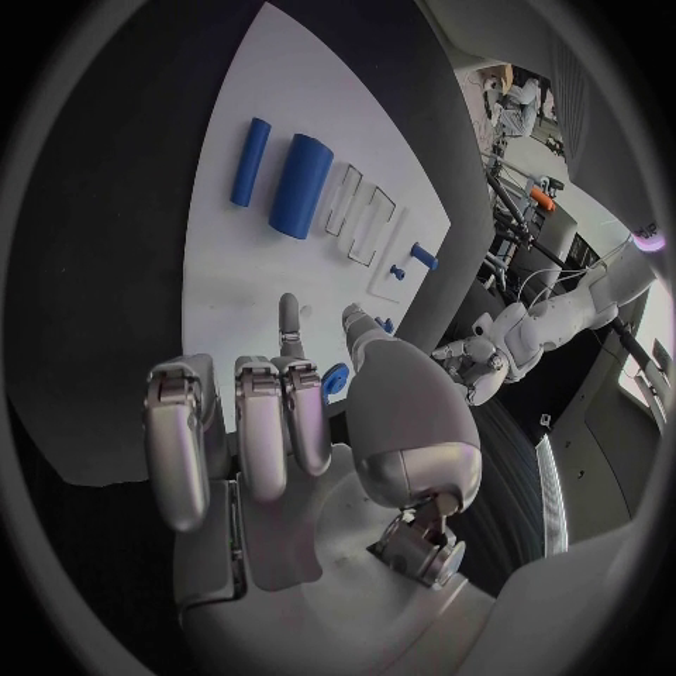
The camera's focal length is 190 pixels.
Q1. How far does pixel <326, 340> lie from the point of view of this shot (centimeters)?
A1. 27.4

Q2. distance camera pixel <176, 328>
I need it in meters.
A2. 0.143

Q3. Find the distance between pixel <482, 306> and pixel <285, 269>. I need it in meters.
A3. 1.280

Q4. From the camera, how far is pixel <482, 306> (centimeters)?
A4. 97.7

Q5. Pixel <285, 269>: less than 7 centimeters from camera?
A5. No

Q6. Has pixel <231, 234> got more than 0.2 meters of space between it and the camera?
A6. No

